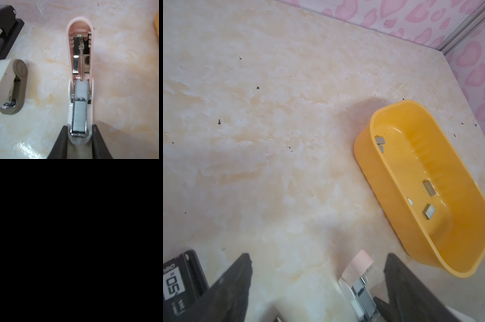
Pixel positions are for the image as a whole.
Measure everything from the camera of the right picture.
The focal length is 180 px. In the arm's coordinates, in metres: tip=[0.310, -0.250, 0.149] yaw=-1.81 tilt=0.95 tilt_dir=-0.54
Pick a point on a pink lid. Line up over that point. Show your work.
Pink lid: at (358, 262)
Spot straight below the gripper: (268, 256)
Offset right in the picture ≈ 0.095 m
Offset up in the picture ≈ -0.006 m
Picture right, in the arm's axes = (cos(yaw), sin(yaw)) = (cos(-1.81), sin(-1.81)) = (-0.237, -0.972)
Picture up, in the arm's axes = (-sin(yaw), cos(yaw)) = (0.972, -0.237)
Move = offset right × picture right + offset up × picture up = 0.095 × (-0.237, -0.972) + (-0.006) × (0.972, -0.237) = (-0.028, -0.091) m
Target = tip + move = (0.310, -0.250) + (-0.028, -0.091) = (0.282, -0.341) m
Distance to move = √((-0.028)² + (-0.091)²) = 0.095 m
Already lined up (within 0.02 m)? 0.095 ≥ 0.02, so no
